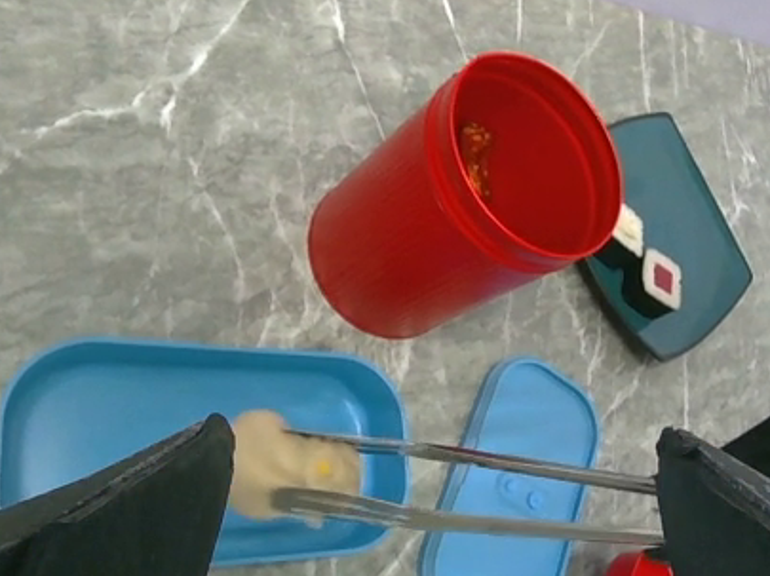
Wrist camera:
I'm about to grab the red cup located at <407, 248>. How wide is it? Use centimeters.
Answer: Around 9.8 centimeters across.
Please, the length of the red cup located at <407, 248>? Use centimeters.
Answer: Looks like 17.9 centimeters.
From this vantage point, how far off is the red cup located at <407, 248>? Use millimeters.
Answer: It's roughly 367 millimeters from the lens.
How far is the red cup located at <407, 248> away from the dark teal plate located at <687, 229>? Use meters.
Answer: About 0.350 meters, straight-line.
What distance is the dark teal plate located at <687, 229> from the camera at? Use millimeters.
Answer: Roughly 637 millimeters from the viewpoint.
